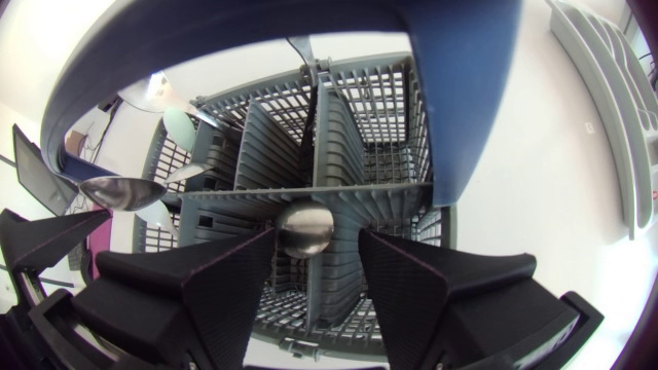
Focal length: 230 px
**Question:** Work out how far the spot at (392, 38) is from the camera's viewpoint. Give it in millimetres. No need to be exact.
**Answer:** 263 mm

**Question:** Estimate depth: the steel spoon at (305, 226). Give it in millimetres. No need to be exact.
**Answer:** 104 mm

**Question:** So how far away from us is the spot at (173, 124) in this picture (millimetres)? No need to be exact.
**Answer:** 139 mm

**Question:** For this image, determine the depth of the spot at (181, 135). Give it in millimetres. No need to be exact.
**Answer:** 147 mm

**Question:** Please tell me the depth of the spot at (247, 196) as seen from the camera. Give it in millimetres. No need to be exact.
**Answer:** 121 mm

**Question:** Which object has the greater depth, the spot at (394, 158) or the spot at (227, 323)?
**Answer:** The spot at (394, 158)

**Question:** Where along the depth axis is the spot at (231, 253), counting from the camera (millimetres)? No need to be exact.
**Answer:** 73 mm

